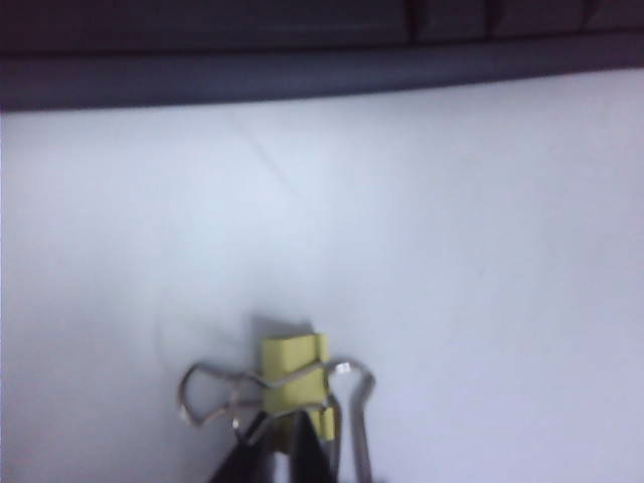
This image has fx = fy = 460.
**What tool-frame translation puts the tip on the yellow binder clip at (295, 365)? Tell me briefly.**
Travel 0.1 centimetres to the right, 0.3 centimetres up and 1.5 centimetres forward.

